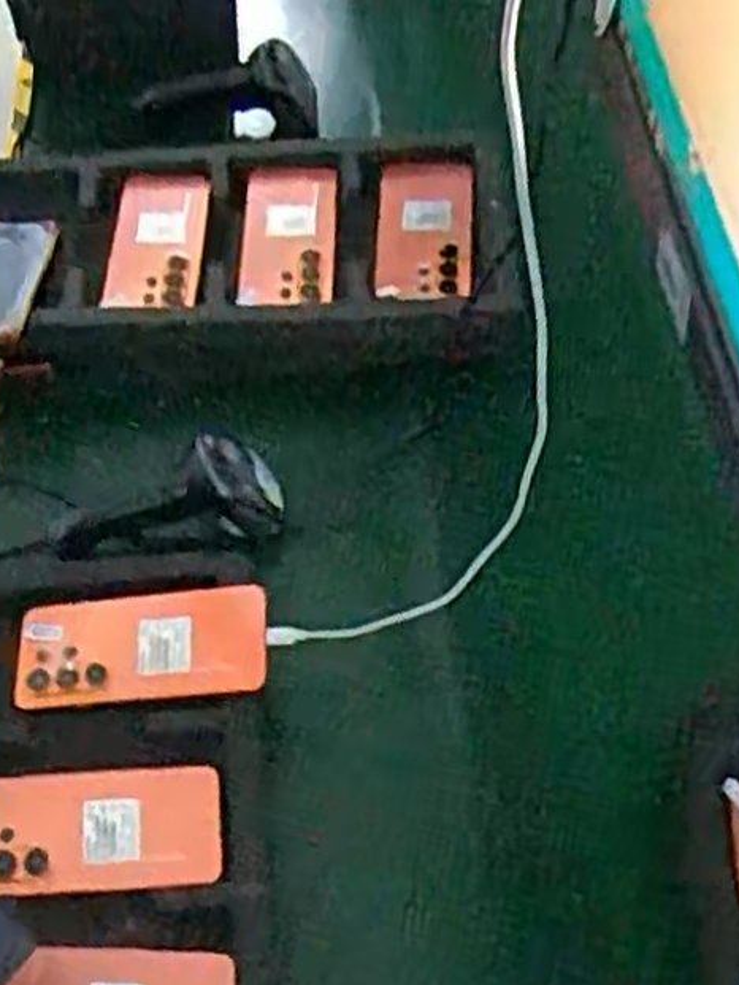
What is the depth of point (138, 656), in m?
0.767
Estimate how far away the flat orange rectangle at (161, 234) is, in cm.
99.4
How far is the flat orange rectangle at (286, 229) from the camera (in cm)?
100.3
